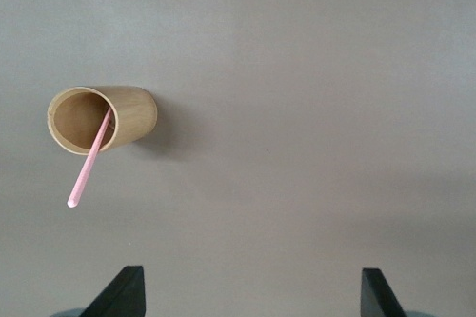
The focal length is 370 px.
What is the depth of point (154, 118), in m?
0.535
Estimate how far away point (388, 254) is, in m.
0.564
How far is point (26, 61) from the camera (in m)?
0.535
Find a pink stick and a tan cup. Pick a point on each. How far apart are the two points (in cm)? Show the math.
Pink stick: pixel (79, 188), depth ≈ 36.5 cm
Tan cup: pixel (76, 111), depth ≈ 46.5 cm
Difference across the image ≈ 10.3 cm
Depth difference = 46.5 - 36.5 = 10.0 cm
Total distance = √(difference across the image² + depth difference²) = √(10.3² + 10.0²) = 14.4 cm
